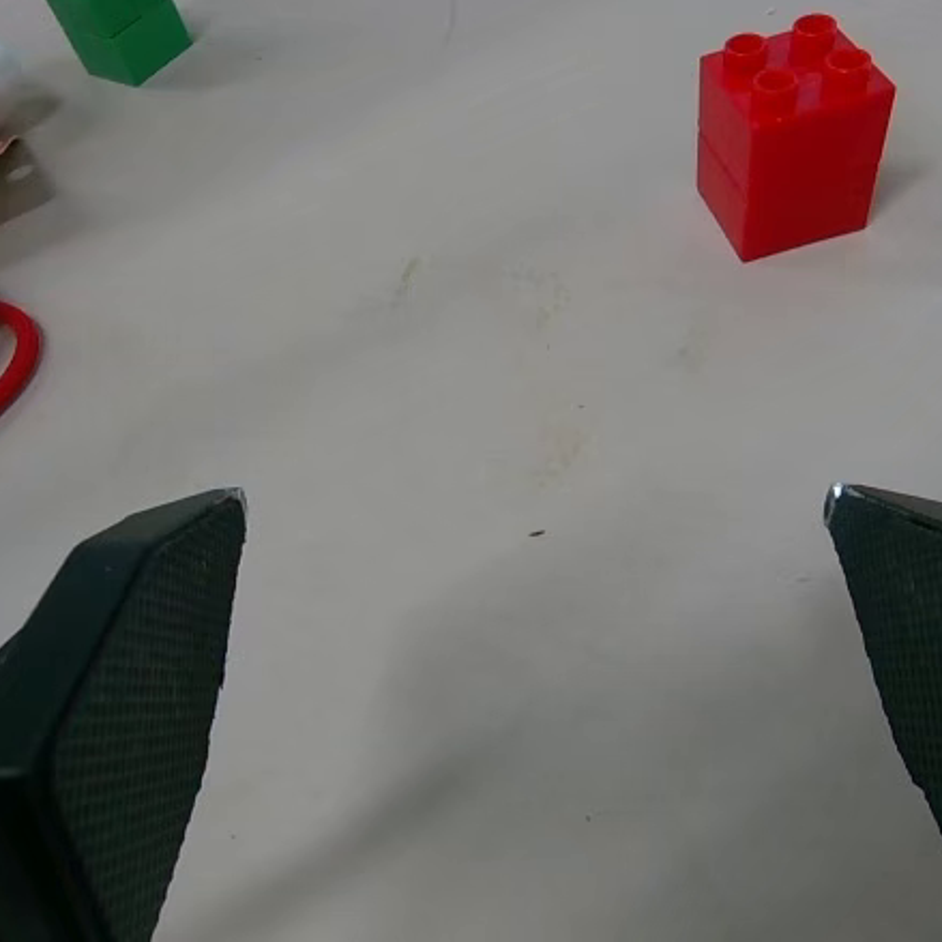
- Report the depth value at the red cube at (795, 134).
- 16.9 centimetres.
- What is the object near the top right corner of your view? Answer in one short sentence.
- It is a red block of stacked toy building bricks with four studs on top.
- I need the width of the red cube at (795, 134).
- 4.2 centimetres.
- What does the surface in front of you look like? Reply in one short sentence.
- It is a plain, pale grey-white surface with a few small marks and specks.
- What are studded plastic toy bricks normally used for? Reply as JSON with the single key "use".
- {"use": "stacking and joining together to build things in play"}
